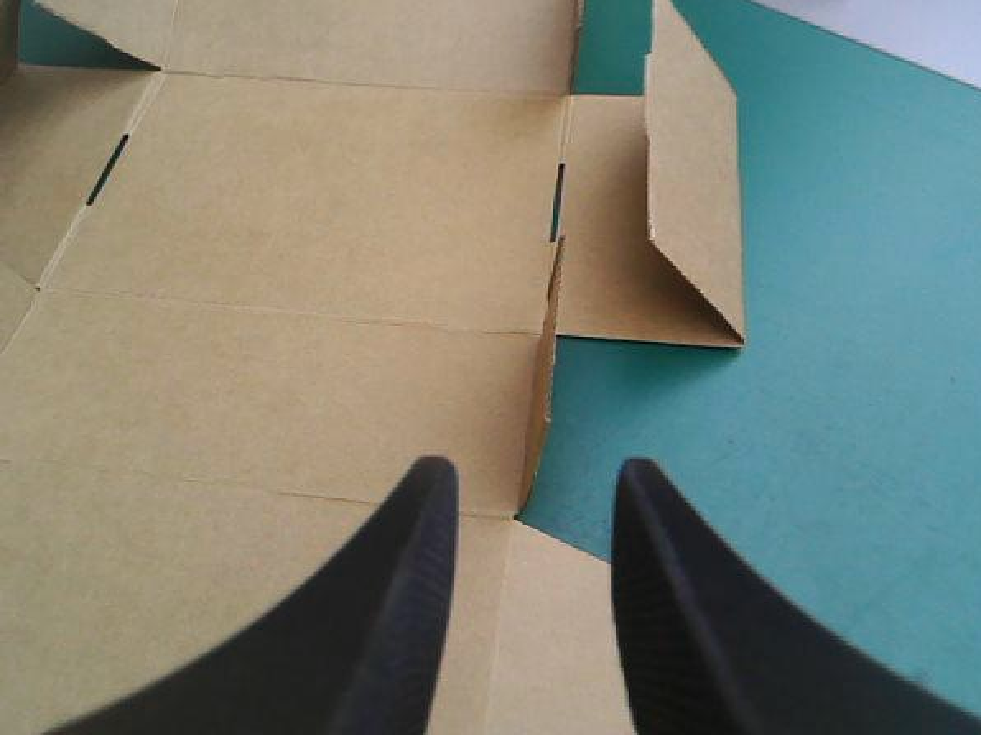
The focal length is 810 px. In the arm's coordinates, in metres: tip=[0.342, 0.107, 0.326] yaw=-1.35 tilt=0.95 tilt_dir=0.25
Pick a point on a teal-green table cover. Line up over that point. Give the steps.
Teal-green table cover: pixel (889, 374)
Going straight down, the gripper lands at: (538, 722)
Gap right in the picture: about 0.173 m
Gap up in the picture: about 0.158 m
Picture right, in the arm's axes = (cos(yaw), sin(yaw)) = (cos(-1.35), sin(-1.35)) = (0.219, -0.976)
Picture up, in the arm's axes = (-sin(yaw), cos(yaw)) = (0.976, 0.219)
Move = gap right * picture right + gap up * picture up = 0.173 * (0.219, -0.976) + 0.158 * (0.976, 0.219) = (0.192, -0.134) m
New position = tip + move = (0.342, 0.107) + (0.192, -0.134) = (0.534, -0.027) m
Distance to move = sqrt(0.192^2 + (-0.134)^2) = 0.234 m
Lined up to begin with (within 0.02 m)? 0.234 >= 0.02, so no
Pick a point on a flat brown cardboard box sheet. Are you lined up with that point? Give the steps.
Flat brown cardboard box sheet: pixel (330, 208)
Going straight down, the gripper lands at: (538, 722)
Gap right in the picture: about -0.124 m
Gap up in the picture: about 0.266 m
Picture right, in the arm's axes = (cos(yaw), sin(yaw)) = (cos(-1.35), sin(-1.35)) = (0.219, -0.976)
Picture up, in the arm's axes = (-sin(yaw), cos(yaw)) = (0.976, 0.219)
Move = gap right * picture right + gap up * picture up = -0.124 * (0.219, -0.976) + 0.266 * (0.976, 0.219) = (0.232, 0.179) m
New position = tip + move = (0.342, 0.107) + (0.232, 0.179) = (0.574, 0.286) m
Distance to move = sqrt(0.232^2 + 0.179^2) = 0.293 m
Lined up (within 0.02 m)? 0.293 >= 0.02, so no
